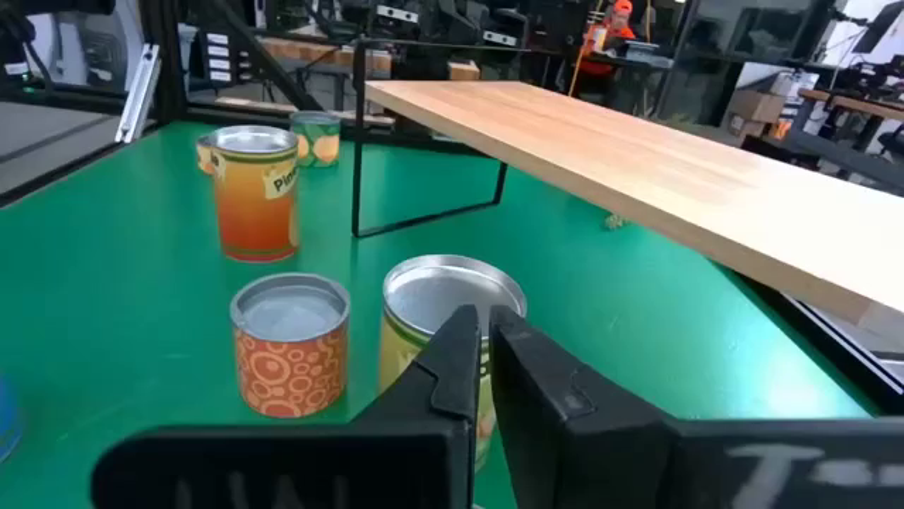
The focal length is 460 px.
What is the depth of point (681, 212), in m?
0.208
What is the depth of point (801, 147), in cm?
305.0
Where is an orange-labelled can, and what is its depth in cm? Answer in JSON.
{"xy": [252, 149], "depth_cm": 35.1}
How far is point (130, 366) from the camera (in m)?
0.273
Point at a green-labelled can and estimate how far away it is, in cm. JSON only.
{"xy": [315, 125], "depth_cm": 57.5}
